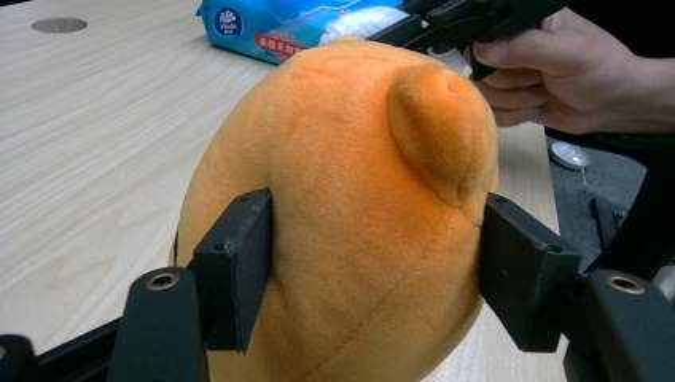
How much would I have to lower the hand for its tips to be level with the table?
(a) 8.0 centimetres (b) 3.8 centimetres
(a) 8.0 centimetres

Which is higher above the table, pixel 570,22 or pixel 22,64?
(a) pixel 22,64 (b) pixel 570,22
(b) pixel 570,22

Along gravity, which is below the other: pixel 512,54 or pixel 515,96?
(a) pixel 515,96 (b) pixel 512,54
(a) pixel 515,96

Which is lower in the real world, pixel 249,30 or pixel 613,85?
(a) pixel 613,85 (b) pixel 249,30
(b) pixel 249,30

